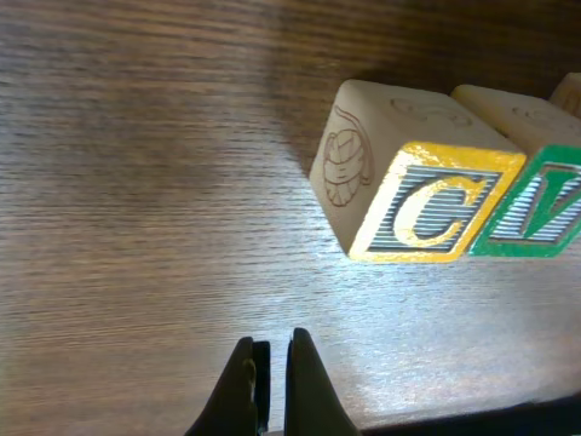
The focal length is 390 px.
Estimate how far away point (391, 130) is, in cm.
7.2
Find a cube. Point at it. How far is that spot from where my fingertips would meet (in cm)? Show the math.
Where the fingertips would meet: pixel (259, 357), depth ~ 9.5 cm
Cube: pixel (414, 170), depth ~ 7.2 cm
Ahead = object depth - fingertip depth = 7.2 - 9.5 = -2.3 cm
Right of the fingertips ~ 2.9 cm
Down from the fingertips ~ -4.3 cm
Straight-line distance = sqrt(ahead**2 + right**2 + down**2) = sqrt((-2.3)**2 + 2.9**2 + (-4.3)**2) = 5.7 cm
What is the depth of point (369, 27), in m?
0.084
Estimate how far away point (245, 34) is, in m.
0.080
